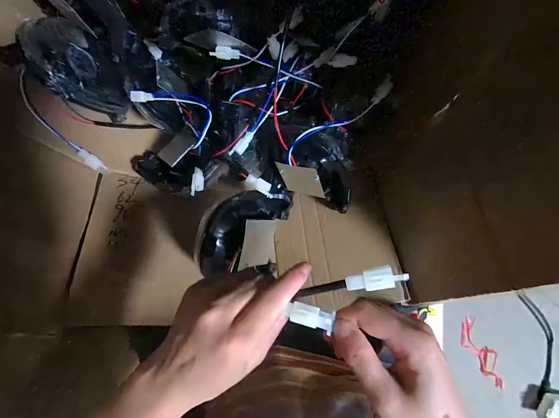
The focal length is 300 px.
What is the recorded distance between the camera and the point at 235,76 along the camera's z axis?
16.55 inches

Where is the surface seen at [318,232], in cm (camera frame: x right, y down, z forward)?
(5.9, 3.6, 44.4)

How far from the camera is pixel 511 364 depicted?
85.2cm

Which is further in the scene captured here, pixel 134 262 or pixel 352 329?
pixel 134 262

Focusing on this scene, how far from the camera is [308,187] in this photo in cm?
49.2

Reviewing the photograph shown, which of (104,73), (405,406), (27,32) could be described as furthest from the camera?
(104,73)

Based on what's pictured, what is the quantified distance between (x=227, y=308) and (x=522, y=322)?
1.005m

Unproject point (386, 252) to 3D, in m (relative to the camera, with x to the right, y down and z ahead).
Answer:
(0.141, 0.058, 0.392)

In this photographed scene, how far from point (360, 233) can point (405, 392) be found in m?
0.269

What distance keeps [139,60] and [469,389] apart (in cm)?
115.9

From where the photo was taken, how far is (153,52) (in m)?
0.449

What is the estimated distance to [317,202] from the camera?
0.474 meters

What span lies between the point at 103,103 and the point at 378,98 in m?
0.381

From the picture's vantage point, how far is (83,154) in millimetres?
382

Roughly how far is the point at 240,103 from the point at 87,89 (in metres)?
0.210

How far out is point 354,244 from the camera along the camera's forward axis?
41.8 cm

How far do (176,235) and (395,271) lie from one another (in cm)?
29.7

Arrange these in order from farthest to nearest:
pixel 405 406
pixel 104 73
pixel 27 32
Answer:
pixel 104 73
pixel 27 32
pixel 405 406

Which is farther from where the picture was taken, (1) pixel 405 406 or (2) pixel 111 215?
(2) pixel 111 215

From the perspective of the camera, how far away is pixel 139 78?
17.59 inches

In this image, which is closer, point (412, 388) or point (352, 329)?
point (412, 388)

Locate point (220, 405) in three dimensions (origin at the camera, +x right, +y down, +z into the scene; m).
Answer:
(-0.057, 0.190, 0.286)

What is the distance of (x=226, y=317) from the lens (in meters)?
0.181
